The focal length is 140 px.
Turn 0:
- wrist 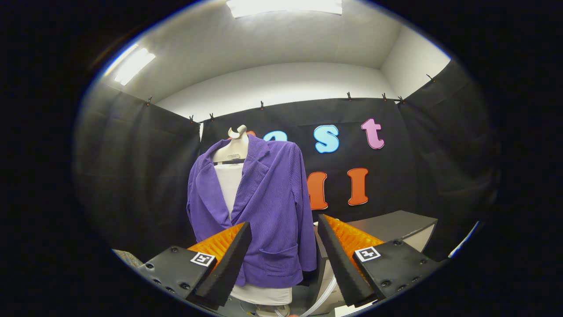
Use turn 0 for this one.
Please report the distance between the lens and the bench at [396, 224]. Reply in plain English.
Depth: 47.4 cm.
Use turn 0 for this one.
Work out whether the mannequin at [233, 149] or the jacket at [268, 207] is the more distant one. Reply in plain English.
Looks like the mannequin.
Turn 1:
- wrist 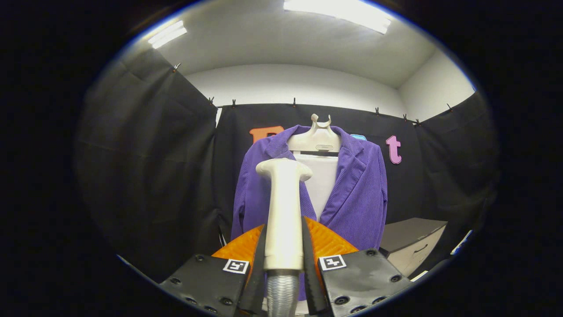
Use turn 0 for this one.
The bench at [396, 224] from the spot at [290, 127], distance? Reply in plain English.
Somewhere around 109.7 cm.
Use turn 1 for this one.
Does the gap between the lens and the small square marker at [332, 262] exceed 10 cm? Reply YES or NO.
NO
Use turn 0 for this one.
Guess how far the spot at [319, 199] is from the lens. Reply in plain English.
103.8 cm.
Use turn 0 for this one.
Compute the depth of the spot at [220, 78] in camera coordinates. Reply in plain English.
I'd estimate 208.4 cm.
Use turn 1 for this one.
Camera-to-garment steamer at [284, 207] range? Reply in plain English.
The depth is 12.0 cm.
